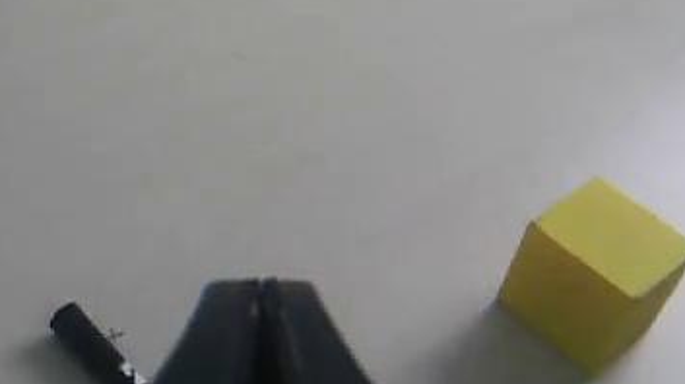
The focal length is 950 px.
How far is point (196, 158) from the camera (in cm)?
55.9
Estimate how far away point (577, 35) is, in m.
0.718
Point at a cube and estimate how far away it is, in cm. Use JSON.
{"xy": [596, 272], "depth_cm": 44.6}
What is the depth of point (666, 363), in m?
0.481
